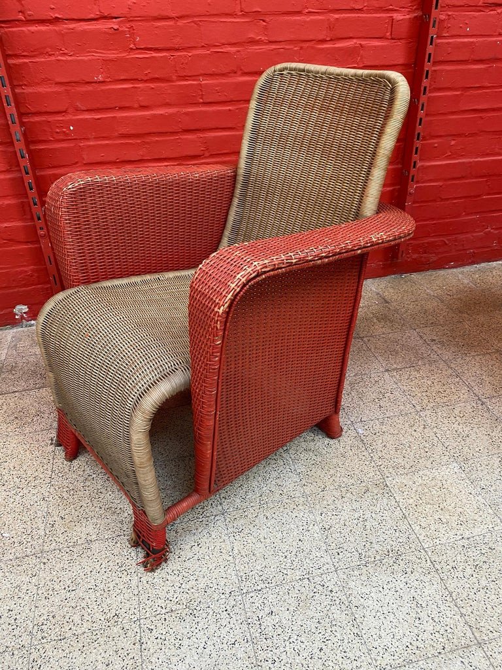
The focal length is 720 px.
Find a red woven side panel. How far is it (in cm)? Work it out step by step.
Position in the image: (229, 289)
Edge pixels: (197, 491), (384, 205)
Apparent span = √((384 - 197)² + (491 - 205)²) = 342 px
Actual span ≈ 70.3 cm
Distance from the camera = focal length · actual span / apparent span = 720 · 70.3 / 342 = 148.0 cm
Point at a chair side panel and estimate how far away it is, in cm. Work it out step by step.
Position in the image: (284, 361)
Edge pixels: (219, 485), (334, 260)
Apparent span = √((334 - 219)² + (485 - 260)²) = 253 px
Actual span ≈ 59.8 cm
Distance from the camera = focal length · actual span / apparent span = 720 · 59.8 / 253 = 170.2 cm
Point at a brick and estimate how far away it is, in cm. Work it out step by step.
Position in the image: (140, 67)
Edge pixels: (104, 69), (174, 65)
Apparent span = √((174 - 104)² + (69 - 65)²) = 70 px
Actual span ≈ 22.4 cm
Distance from the camera = focal length · actual span / apparent span = 720 · 22.4 / 70 = 230.4 cm
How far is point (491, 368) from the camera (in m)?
2.315
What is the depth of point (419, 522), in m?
1.782
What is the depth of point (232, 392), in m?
1.599
